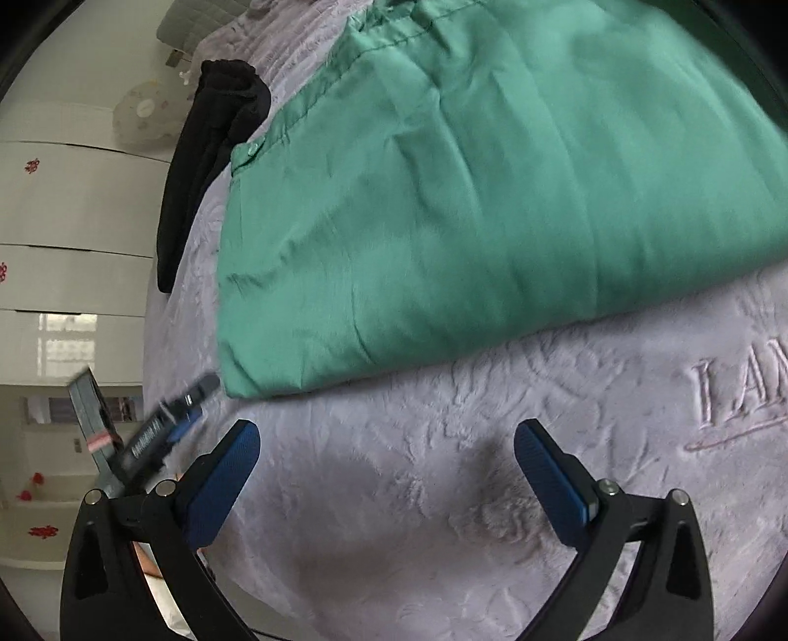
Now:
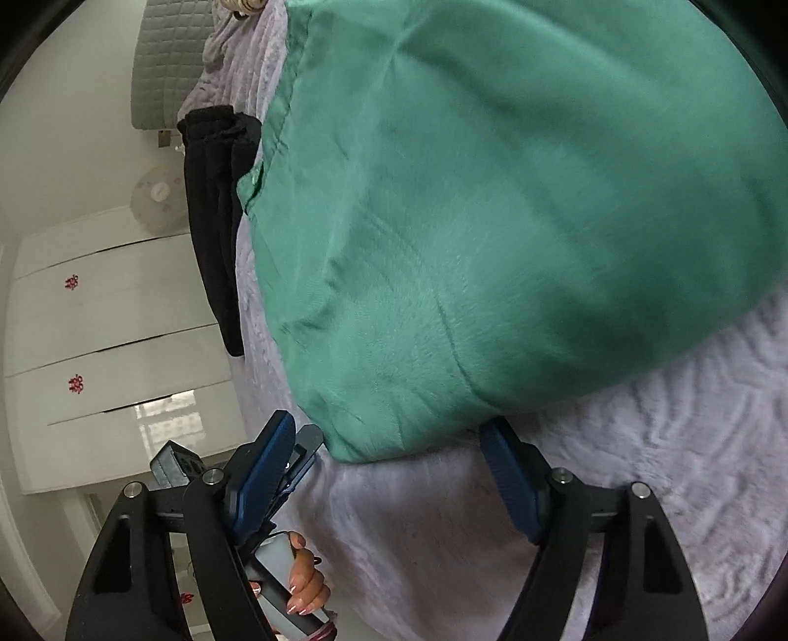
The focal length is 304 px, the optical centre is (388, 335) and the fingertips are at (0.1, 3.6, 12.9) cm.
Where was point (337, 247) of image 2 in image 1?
[298, 234]
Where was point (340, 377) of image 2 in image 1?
[263, 326]
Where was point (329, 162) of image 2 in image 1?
[315, 172]
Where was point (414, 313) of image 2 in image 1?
[335, 293]
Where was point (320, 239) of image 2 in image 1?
[285, 222]
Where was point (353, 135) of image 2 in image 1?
[341, 165]
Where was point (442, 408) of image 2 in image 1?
[339, 355]
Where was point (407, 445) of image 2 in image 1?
[304, 383]
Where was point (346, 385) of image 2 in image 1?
[267, 332]
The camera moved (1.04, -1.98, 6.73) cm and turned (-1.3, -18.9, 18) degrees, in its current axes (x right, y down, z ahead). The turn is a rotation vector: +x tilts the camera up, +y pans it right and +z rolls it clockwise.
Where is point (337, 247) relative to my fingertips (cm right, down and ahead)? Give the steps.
Match in image 1: (298, 234)
Lens distortion: too large to triangulate
Depth ≈ 14.7 cm
Right of the camera ≈ -2.6 cm
Down from the camera ≈ -4.4 cm
Offset = (right, down, depth) - fingertips = (-2.6, -4.4, 14.7) - (0.1, 3.6, 12.9) = (-2.7, -8.0, 1.8) cm
Is that point where the fingertips would close? no
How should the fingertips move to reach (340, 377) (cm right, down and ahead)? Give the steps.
Match in image 1: (263, 326)
Lens distortion: small
Without the rotation = (263, 326) rotated by (1.3, 18.9, -18) degrees = (370, 341)
Disparity in y = 341 - 377 = -36 px
Pixels from centre = 341 - 335 = 6 px
Depth = (focal length · move down - pixels from centre · move ahead) / disparity = (304 · (-1.98) - 6 · 6.73) / (-36) = (-601.92 - 40.38) / (-36) = -642.3 / (-36) = 17.8 cm
Right of the camera = (x - centre x) · depth / focal length = (340 - 388) · 17.8 / 304 = -2.8 cm
Down from the camera = (y - centre y) · depth / focal length = (377 - 335) · 17.8 / 304 = 2.5 cm
Offset = (right, down, depth) - fingertips = (-2.8, 2.5, 17.8) - (0.1, 3.6, 12.9) = (-2.9, -1.1, 4.9) cm
Is that point where the fingertips would close? no
